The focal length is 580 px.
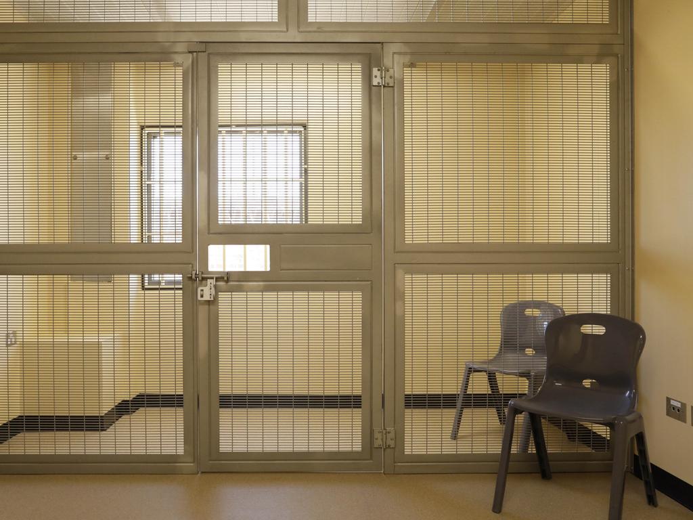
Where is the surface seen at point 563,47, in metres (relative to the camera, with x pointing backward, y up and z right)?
(-3.01, 1.11, 1.13)

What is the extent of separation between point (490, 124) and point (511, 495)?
1838 mm

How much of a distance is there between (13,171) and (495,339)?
266 cm

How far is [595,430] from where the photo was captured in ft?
10.0

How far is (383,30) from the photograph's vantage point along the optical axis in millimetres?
2992

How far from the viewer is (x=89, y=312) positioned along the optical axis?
9.82 feet

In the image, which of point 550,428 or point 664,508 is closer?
point 664,508

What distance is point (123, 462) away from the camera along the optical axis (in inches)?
118

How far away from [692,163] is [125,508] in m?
2.98

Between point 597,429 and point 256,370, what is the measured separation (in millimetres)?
1826

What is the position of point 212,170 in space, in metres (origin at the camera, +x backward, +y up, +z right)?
(-2.99, 0.46, -0.69)

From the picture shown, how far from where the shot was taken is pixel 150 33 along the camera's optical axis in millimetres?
2984

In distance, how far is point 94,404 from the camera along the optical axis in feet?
9.82

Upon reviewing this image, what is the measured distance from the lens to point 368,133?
3.00 m

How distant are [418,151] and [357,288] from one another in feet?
2.55

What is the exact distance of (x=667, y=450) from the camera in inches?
109

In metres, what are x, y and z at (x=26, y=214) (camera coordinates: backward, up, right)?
(-3.00, 0.23, -1.66)

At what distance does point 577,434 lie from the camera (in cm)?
303

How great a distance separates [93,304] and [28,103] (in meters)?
1.10
